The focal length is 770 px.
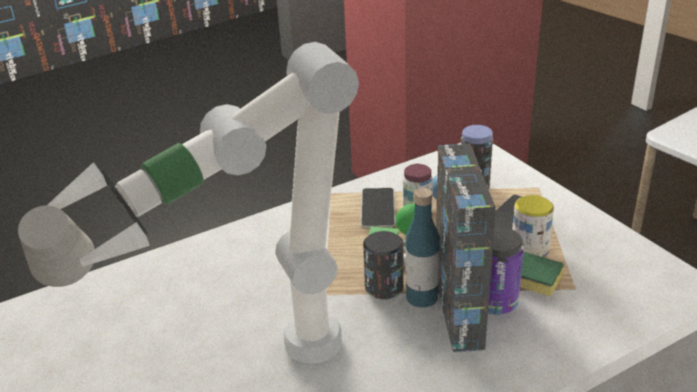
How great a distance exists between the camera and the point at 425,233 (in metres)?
1.333

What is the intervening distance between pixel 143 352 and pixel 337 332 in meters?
0.342

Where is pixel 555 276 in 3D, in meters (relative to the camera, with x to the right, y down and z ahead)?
(0.381, 0.149, 1.425)

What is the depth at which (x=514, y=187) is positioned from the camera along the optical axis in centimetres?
174.4

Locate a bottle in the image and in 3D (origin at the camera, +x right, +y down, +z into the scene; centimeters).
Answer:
[422, 253], at (13.0, 10.1, 134.7)

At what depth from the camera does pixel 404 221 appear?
1563 mm

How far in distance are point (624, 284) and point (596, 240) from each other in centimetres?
14.0

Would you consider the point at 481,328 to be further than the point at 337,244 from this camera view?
No

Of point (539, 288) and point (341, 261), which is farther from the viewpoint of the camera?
point (341, 261)

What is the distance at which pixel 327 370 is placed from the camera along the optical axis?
129.2 cm

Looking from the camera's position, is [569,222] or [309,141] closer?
[309,141]

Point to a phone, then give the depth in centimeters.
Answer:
[377, 208], 168.1 centimeters

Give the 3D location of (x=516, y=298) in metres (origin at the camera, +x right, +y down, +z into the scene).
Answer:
(0.301, 0.183, 1.381)

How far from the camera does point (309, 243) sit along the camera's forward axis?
1196 millimetres

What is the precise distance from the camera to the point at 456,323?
1279mm

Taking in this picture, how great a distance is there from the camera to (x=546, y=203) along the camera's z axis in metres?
1.486

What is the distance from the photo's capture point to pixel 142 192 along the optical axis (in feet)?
3.487

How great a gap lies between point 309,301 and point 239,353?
18.0 centimetres

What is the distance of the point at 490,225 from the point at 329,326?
34.5 cm

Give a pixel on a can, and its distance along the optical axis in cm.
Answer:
[534, 223], 146.6 cm
